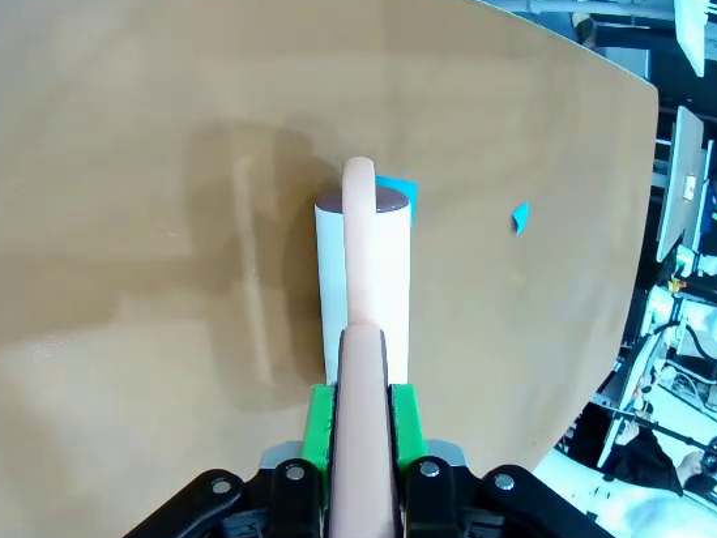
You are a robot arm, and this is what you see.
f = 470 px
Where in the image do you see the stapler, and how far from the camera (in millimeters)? Stapler not found
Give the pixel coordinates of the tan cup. Not visible
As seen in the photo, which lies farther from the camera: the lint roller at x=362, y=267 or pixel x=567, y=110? pixel x=567, y=110
